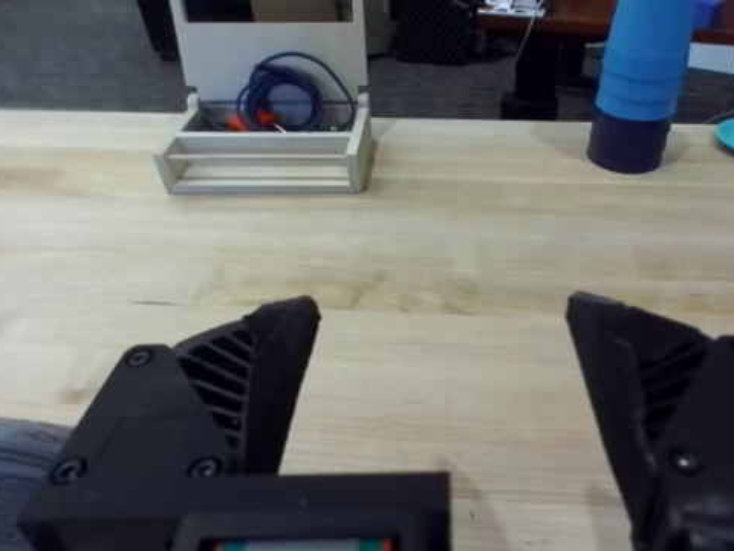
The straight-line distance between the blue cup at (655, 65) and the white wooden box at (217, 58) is 16in.
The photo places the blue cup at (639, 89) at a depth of 20in.
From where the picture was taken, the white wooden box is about 22in away.
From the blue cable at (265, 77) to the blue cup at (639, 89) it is 14in.
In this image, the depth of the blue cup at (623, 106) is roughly 20in.
